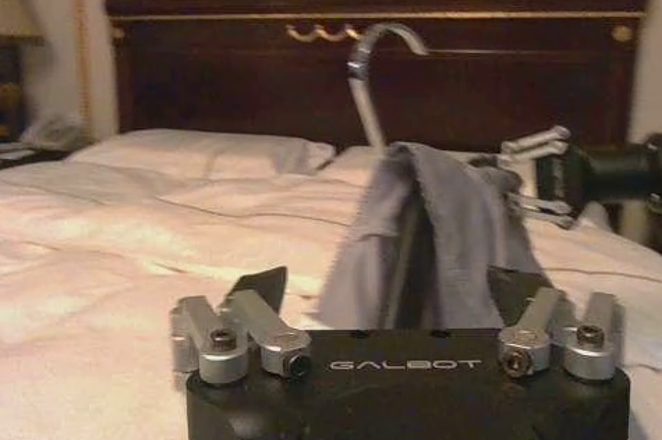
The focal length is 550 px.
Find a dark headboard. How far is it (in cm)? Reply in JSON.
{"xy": [526, 59], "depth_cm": 172.0}
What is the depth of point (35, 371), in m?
0.644
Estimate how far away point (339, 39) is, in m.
1.912
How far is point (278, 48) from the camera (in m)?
1.993
